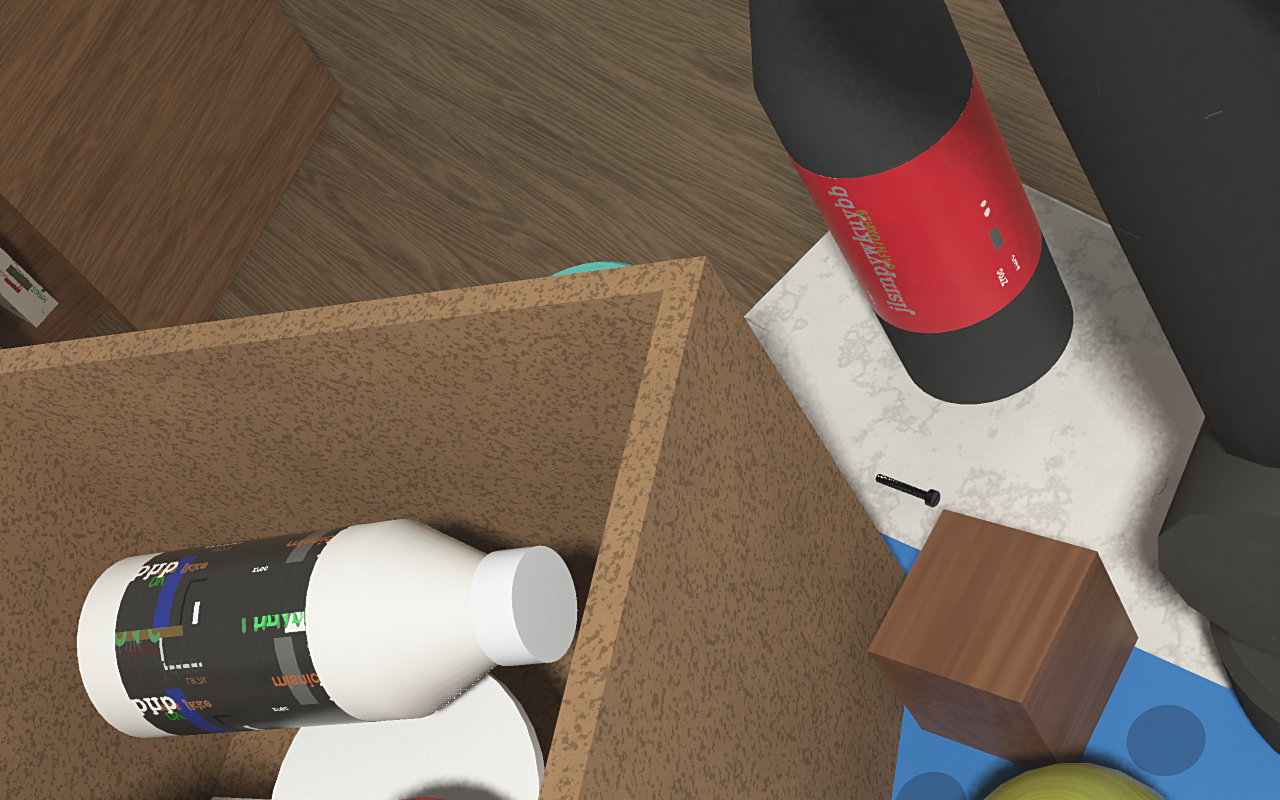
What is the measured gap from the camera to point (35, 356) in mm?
570

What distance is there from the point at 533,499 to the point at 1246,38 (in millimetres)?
295

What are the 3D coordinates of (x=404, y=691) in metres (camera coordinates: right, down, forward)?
(-0.061, 0.075, 0.490)

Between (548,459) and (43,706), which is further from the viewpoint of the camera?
(43,706)

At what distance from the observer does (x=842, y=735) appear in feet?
1.719

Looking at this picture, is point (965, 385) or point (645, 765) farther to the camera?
point (965, 385)

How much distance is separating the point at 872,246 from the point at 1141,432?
0.106 metres

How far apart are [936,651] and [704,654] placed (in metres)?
0.095

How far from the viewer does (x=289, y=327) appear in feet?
1.723

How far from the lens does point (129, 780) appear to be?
2.061ft

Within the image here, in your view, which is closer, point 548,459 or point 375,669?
point 375,669

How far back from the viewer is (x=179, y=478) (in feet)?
1.985

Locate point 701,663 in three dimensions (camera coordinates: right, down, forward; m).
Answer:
(0.015, 0.063, 0.449)

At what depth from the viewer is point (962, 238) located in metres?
0.570

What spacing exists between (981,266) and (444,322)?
0.580 feet

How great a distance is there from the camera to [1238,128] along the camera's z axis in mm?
338

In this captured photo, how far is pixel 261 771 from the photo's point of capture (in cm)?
66.1

